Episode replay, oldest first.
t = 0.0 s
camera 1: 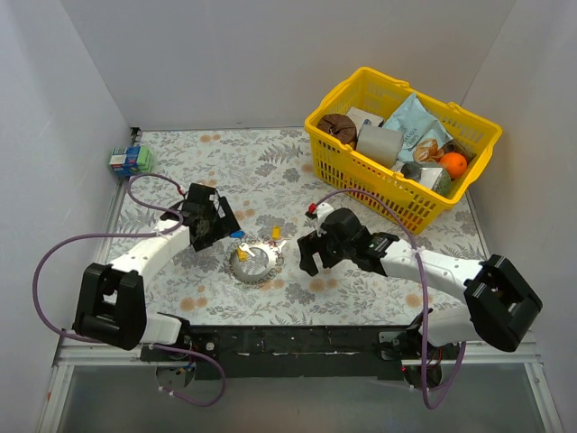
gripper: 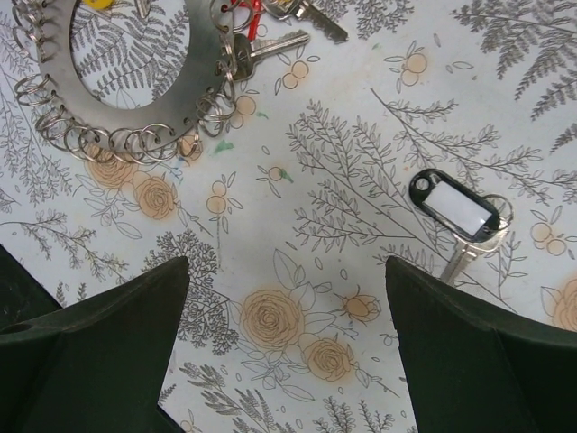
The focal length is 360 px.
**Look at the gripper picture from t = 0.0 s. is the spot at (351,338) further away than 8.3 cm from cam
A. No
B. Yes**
B. Yes

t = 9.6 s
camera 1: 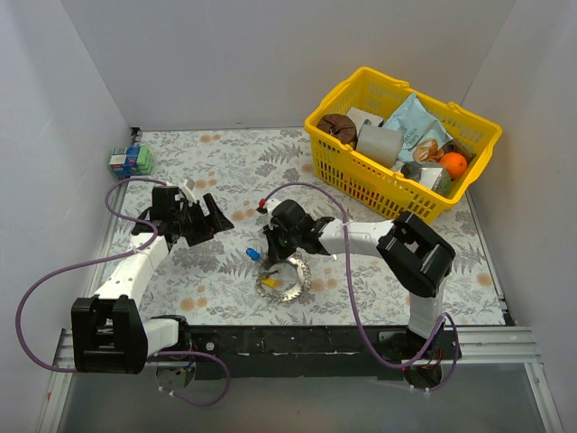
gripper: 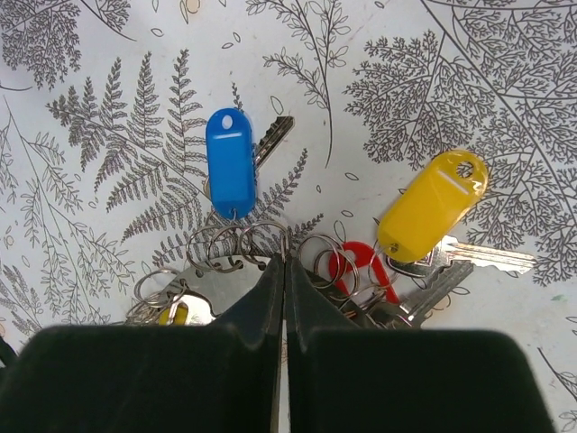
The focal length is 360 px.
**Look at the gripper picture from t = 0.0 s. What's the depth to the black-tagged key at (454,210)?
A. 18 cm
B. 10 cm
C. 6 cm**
A. 18 cm

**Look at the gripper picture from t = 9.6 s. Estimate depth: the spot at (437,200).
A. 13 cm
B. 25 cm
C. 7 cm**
A. 13 cm

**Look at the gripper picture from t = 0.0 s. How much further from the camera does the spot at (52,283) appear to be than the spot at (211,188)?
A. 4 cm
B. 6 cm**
A. 4 cm

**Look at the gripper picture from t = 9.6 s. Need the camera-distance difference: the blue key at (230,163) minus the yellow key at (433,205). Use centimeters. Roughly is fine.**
2 cm.

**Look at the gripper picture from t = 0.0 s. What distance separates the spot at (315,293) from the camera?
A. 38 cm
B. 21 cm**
B. 21 cm

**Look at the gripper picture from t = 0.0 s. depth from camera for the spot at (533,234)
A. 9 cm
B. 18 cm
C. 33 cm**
B. 18 cm

